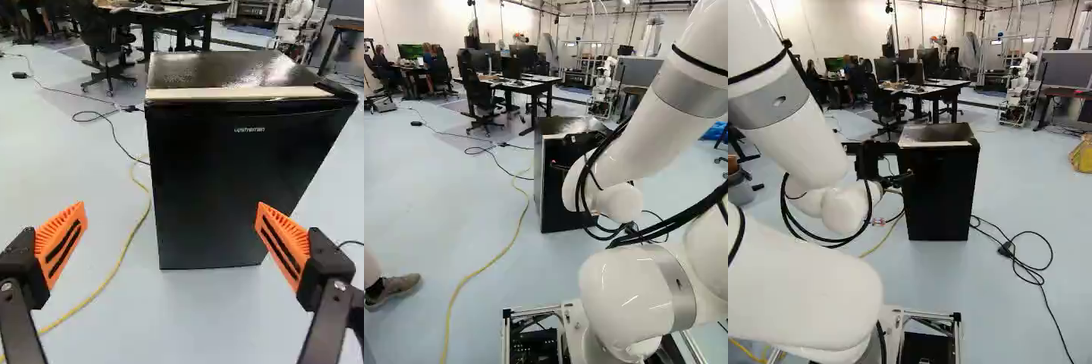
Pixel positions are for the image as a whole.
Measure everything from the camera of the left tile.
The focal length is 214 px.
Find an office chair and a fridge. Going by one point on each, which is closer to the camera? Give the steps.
Office chair: pixel (100, 20), depth: about 177.7 cm
Fridge: pixel (234, 185), depth: about 59.7 cm
Depths: 59.7 < 177.7
Closer: fridge
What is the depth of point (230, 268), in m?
0.934
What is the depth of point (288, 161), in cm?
54.8
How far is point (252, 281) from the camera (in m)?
0.894
